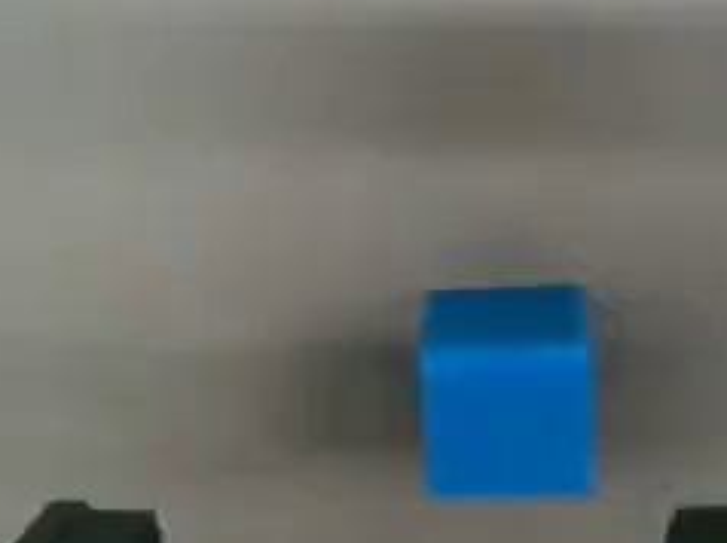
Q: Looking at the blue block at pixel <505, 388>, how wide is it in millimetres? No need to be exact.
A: approximately 36 mm
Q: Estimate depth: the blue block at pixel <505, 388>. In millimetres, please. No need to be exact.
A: approximately 238 mm
